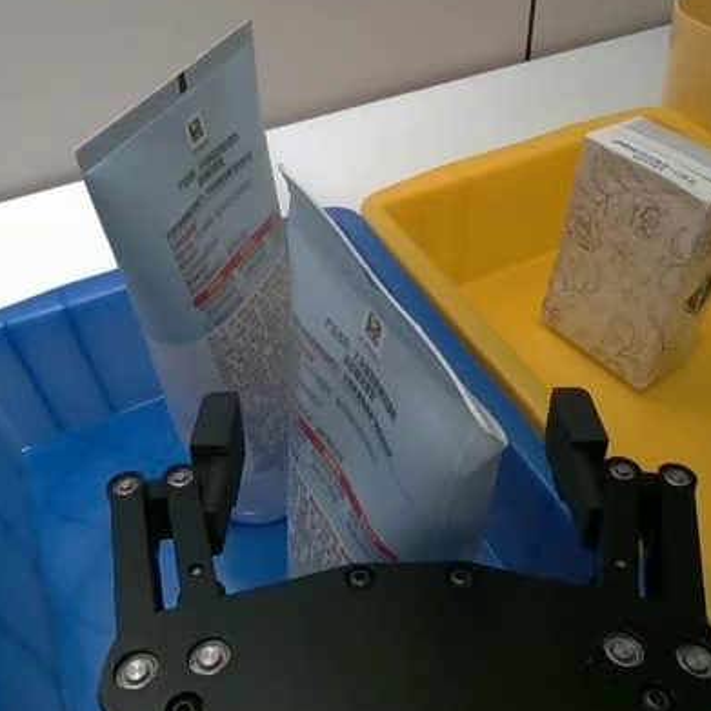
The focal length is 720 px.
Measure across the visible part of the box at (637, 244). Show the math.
True size ≈ 9.9 cm
Edge pixels: (589, 351), (685, 139)
Apparent size = √((685 − 589)² + (351 − 139)²) = 233 px
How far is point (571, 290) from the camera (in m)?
0.32
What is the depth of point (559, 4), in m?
0.55
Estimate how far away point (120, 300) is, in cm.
27.7
